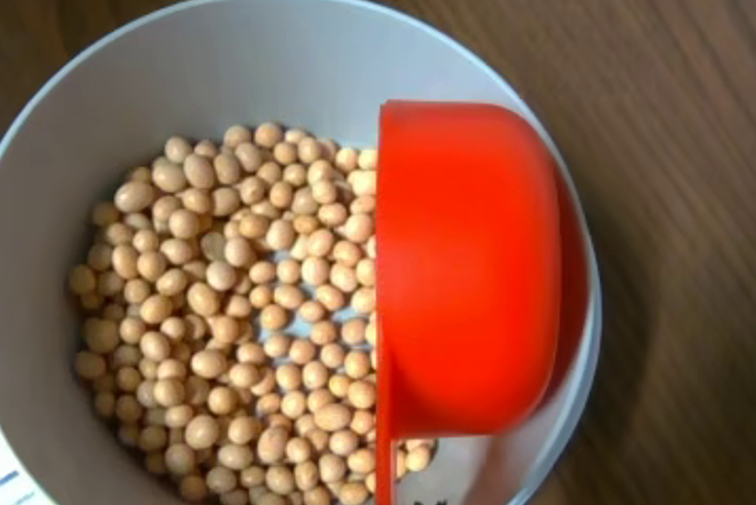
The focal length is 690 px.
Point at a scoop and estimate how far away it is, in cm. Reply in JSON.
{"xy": [465, 186], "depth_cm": 10.5}
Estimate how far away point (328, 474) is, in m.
0.158
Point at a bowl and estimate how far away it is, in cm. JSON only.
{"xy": [296, 58], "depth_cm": 15.4}
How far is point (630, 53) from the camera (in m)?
0.243
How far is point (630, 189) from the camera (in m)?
0.234
